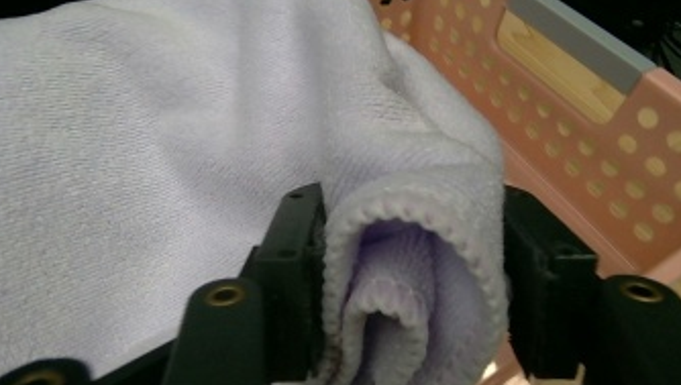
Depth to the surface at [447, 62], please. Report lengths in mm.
274 millimeters
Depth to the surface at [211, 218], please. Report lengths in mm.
144 millimeters
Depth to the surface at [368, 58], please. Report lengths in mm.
113 millimeters
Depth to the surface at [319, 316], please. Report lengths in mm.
81 millimeters
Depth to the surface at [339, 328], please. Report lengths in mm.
81 millimeters
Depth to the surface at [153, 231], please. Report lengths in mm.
141 millimeters
